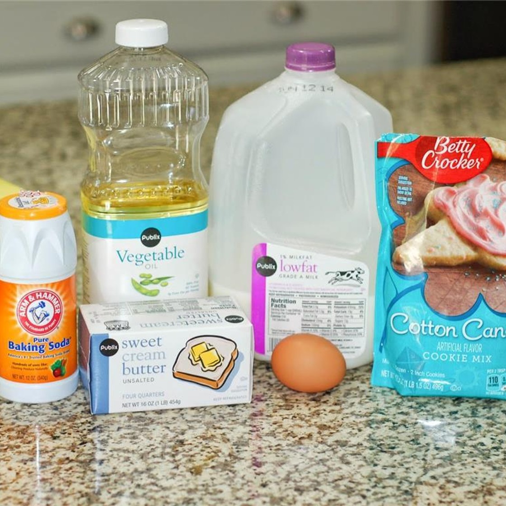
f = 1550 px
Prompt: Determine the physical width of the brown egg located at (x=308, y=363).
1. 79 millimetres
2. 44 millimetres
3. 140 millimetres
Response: 2.

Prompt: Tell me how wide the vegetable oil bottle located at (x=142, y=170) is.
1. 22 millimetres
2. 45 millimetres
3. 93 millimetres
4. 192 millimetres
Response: 3.

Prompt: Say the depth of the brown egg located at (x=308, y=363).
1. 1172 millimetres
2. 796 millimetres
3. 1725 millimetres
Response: 1.

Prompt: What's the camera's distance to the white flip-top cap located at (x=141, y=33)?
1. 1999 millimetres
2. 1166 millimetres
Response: 2.

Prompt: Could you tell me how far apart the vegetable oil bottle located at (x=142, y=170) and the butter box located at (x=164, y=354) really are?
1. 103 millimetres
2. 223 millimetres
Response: 2.

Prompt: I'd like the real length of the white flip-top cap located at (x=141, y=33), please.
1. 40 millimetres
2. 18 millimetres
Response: 1.

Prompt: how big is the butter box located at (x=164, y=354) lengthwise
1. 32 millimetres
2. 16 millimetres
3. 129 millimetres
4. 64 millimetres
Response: 3.

